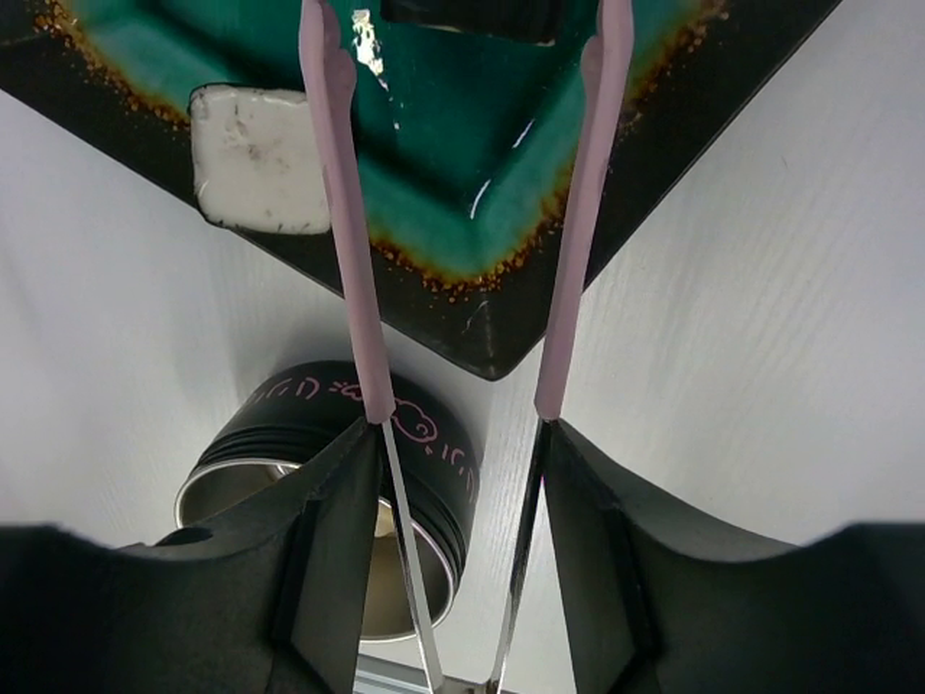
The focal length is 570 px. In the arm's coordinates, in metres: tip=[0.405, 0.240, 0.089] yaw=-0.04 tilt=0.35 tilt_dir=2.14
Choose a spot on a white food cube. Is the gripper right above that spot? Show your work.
White food cube: pixel (262, 161)
Going straight down, the gripper lands at: (496, 319)
Error right in the image ≈ -0.064 m
Error up in the image ≈ 0.056 m
Image right, in the arm's axes = (cos(yaw), sin(yaw)) = (cos(-0.04), sin(-0.04)) = (0.999, -0.040)
Image up, in the arm's axes = (-sin(yaw), cos(yaw)) = (0.040, 0.999)
Move = error right × image right + error up × image up = -0.064 × (0.999, -0.040) + 0.056 × (0.040, 0.999) = (-0.062, 0.059) m
Goal = tip + move = (0.405, 0.240) + (-0.062, 0.059) = (0.343, 0.299) m
Length of the move = √((-0.062)² + 0.059²) = 0.086 m
Lined up (within 0.02 m)? 0.086 ≥ 0.02, so no
